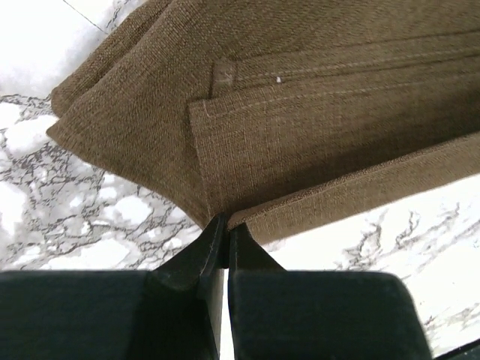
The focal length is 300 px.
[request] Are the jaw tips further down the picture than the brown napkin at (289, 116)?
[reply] Yes.
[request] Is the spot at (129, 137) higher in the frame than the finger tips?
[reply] Yes.
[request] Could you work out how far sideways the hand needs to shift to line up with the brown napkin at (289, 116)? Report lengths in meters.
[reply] 0.03 m to the right or so.
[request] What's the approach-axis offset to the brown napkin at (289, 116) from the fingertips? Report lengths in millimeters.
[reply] That'd be 43 mm.
